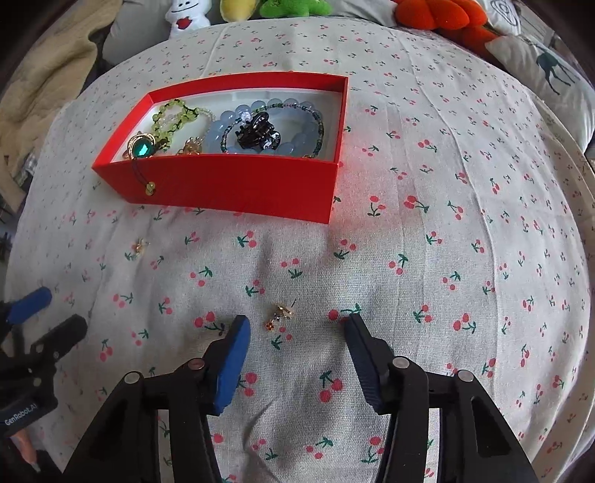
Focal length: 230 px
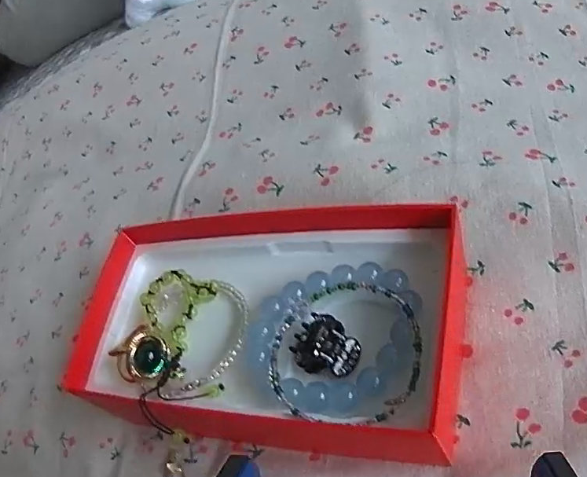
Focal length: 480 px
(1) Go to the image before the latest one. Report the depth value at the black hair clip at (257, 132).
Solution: 11.5 centimeters
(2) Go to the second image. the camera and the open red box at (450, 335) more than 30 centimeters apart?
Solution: no
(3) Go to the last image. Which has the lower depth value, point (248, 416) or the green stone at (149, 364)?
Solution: point (248, 416)
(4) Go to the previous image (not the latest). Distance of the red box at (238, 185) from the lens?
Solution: 11.8 centimeters
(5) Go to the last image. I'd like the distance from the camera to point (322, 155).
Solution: 28.8 centimeters
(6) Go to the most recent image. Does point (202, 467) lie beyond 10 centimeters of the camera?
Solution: yes
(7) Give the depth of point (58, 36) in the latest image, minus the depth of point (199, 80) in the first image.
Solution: 57.7 centimeters
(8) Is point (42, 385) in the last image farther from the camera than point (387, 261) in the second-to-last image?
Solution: yes
